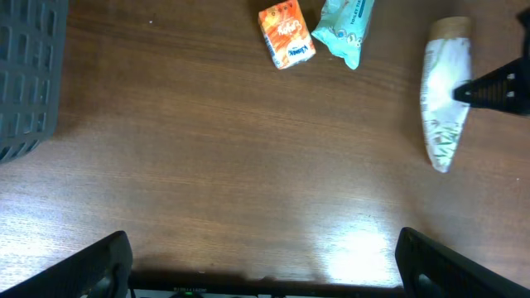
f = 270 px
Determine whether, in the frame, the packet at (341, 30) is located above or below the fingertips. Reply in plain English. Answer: In the frame, the packet at (341, 30) is above the fingertips.
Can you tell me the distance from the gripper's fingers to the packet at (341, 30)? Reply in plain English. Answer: About 0.319 meters from the packet at (341, 30).
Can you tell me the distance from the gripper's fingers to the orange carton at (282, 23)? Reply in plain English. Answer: About 0.314 meters from the orange carton at (282, 23).
